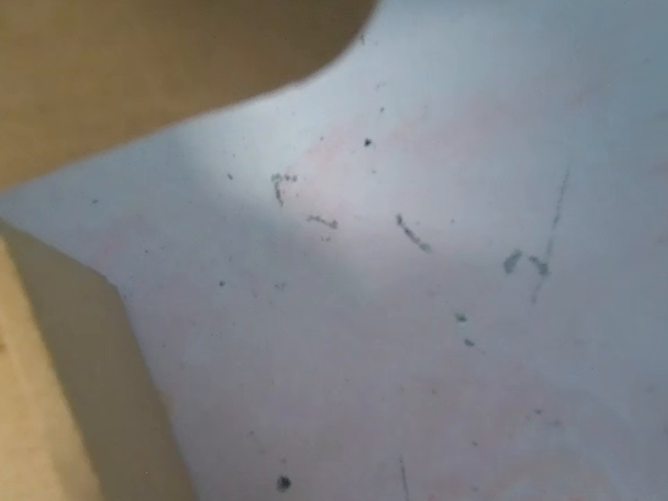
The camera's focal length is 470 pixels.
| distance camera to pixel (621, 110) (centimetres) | 13 |
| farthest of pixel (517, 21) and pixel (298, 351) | pixel (517, 21) |
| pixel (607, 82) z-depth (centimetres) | 13 |
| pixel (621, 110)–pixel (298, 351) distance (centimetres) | 9 |
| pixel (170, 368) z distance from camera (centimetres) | 10 |
